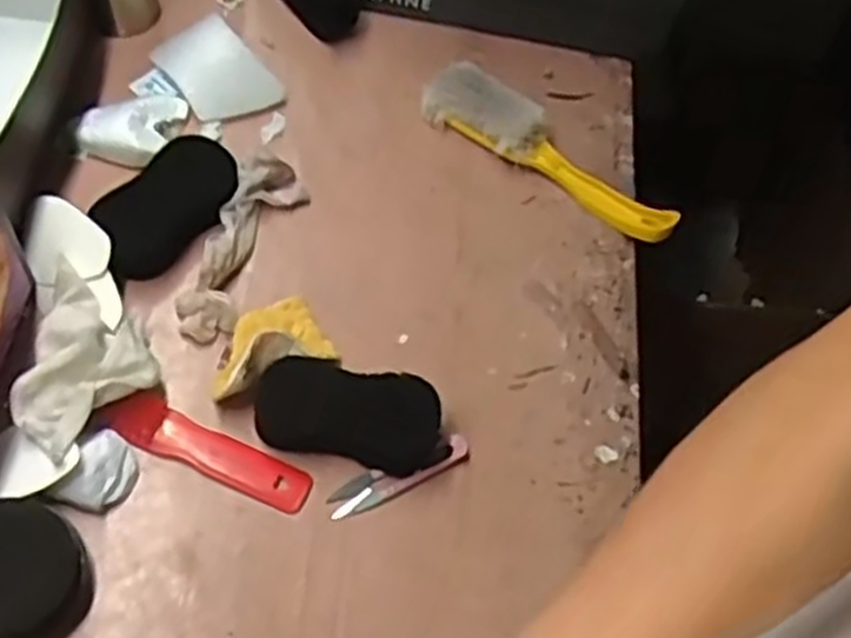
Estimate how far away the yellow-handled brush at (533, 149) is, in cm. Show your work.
Opposite edges: (432, 80), (677, 225)
Actual size across the view ~ 23.2 cm
Size in the image = sqrt((677 - 432)**2 + (225 - 80)**2) = 285 px
Focal length ~ 930 px
Depth = focal length * actual size / size in the image = 930 * 23.2 / 285 = 75.7 cm
